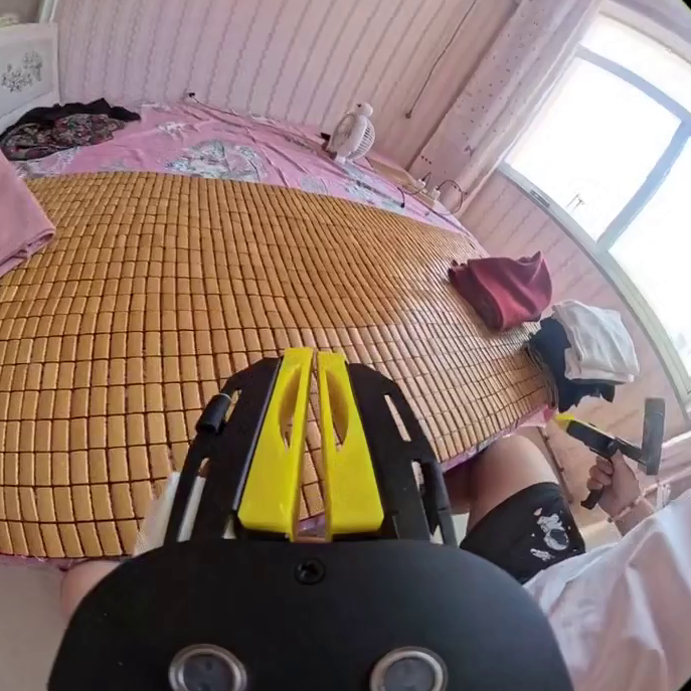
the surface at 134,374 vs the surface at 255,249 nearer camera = the surface at 134,374
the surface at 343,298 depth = 0.554 m
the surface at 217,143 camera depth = 0.824 m
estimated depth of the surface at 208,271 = 0.440 m
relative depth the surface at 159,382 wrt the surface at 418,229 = -0.704 m
